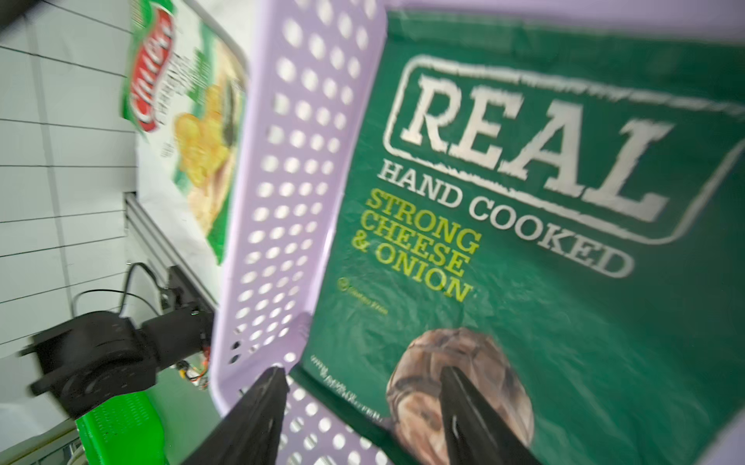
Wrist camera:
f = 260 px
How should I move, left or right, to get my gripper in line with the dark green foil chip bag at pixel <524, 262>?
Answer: Right.
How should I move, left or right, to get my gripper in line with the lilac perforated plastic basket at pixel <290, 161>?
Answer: Left.
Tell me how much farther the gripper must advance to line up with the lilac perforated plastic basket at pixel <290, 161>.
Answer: About 90 mm.
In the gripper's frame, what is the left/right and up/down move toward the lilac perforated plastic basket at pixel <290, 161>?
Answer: Left by 43 mm, then up by 55 mm.
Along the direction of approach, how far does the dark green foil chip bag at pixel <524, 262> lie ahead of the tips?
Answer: About 47 mm.
